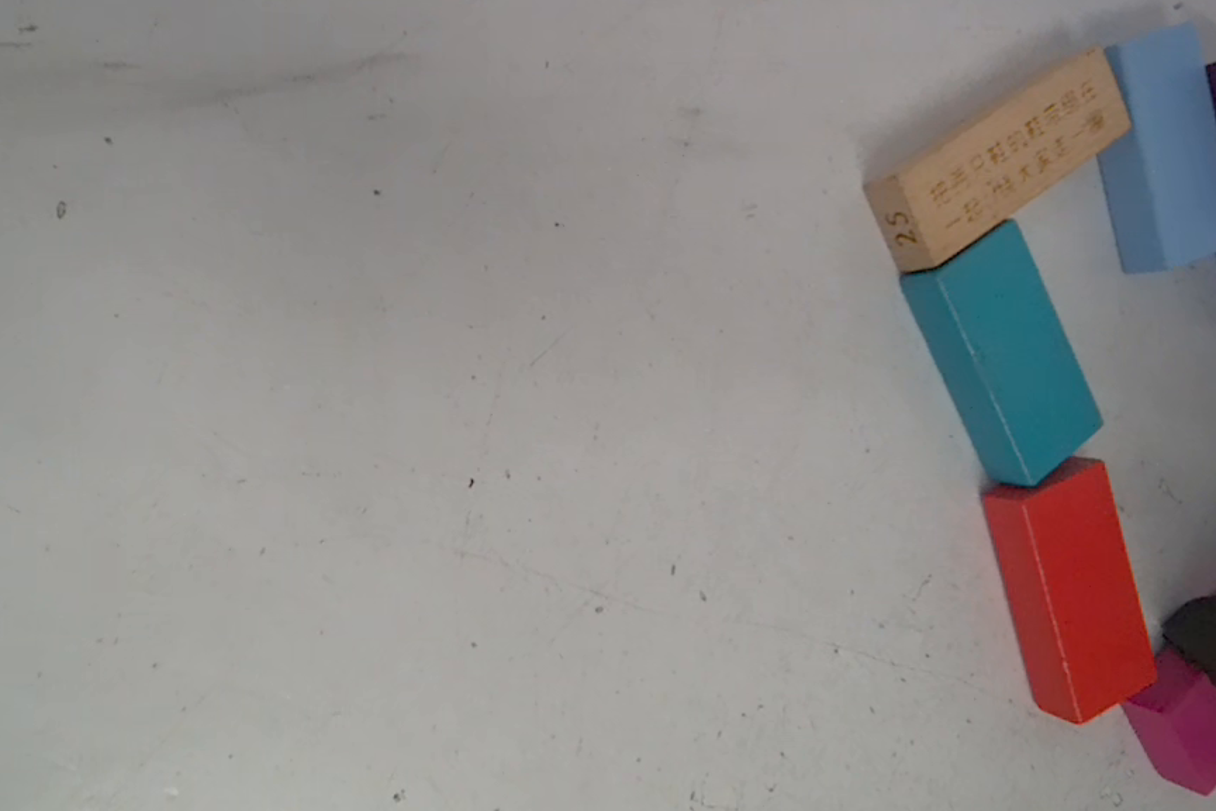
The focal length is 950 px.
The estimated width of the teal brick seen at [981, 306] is 0.03 m.
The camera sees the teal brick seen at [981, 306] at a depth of 0.24 m.
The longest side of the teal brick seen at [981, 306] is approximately 0.06 m.
